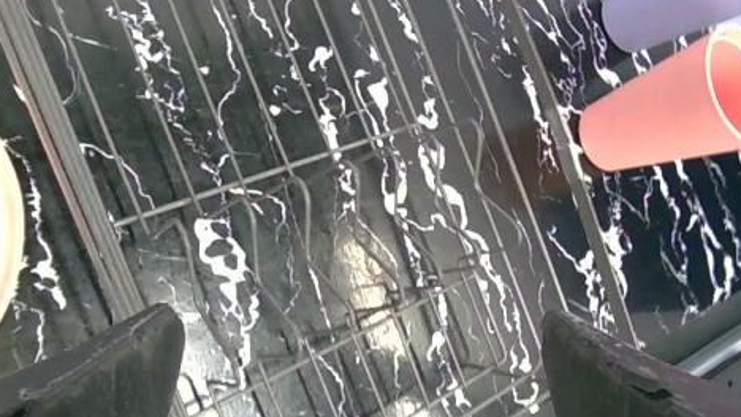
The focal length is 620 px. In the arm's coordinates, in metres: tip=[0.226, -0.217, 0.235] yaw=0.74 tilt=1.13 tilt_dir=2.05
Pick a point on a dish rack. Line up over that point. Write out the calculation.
Dish rack: pixel (246, 129)
Where the gripper would land: (176, 344)
Error right in the image ≈ 0.033 m
Error up in the image ≈ 0.132 m
Image right, in the arm's axes = (cos(yaw), sin(yaw)) = (cos(0.74), sin(0.74)) = (0.738, 0.674)
Image up, in the arm's axes = (-sin(yaw), cos(yaw)) = (-0.674, 0.738)
Move = error right × image right + error up × image up = 0.033 × (0.738, 0.674) + 0.132 × (-0.674, 0.738) = (-0.065, 0.120) m
Target = tip + move = (0.226, -0.217) + (-0.065, 0.120) = (0.161, -0.097) m
Length of the move = √((-0.065)² + 0.120²) = 0.136 m
Lined up to begin with (within 0.02 m)? 0.136 ≥ 0.02, so no
